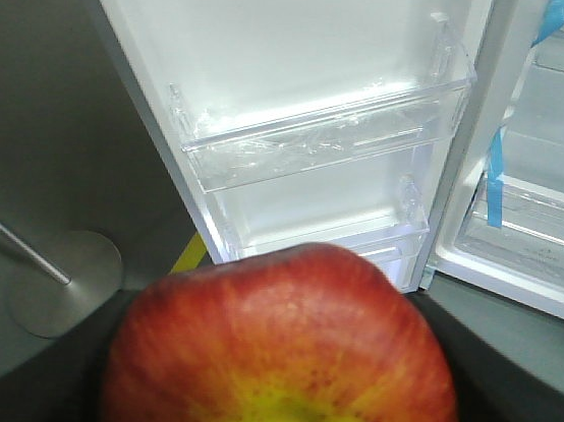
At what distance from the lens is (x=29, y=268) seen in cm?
126.0

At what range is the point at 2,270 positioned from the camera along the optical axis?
1.303 metres

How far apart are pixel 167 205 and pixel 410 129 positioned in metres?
0.963

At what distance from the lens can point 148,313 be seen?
0.093 meters

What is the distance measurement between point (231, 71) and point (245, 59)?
0.76 inches

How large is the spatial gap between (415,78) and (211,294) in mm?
500

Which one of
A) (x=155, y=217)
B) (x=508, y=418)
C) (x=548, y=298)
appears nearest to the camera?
(x=508, y=418)

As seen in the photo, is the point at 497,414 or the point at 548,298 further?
the point at 548,298

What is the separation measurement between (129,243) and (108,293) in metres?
0.148

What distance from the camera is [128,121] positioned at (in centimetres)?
154.0

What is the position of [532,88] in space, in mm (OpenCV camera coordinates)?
(528, -258, 1070)

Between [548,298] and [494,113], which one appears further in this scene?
[548,298]

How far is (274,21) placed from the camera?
44.9cm

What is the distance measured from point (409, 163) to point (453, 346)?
607 mm

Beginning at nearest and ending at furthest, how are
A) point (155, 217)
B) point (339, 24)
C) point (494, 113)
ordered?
point (339, 24)
point (494, 113)
point (155, 217)

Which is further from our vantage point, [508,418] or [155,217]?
[155,217]

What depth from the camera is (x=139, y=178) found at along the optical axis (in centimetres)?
141.5

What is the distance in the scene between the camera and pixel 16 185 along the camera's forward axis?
1.454 meters

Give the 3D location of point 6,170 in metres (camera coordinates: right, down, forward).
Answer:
(-0.816, -0.121, 1.490)

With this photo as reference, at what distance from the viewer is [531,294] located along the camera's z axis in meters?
1.033

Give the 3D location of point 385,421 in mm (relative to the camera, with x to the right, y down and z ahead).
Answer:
(17, 34, 83)

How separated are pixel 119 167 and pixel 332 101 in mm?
1041

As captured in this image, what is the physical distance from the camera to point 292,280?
9.1 cm
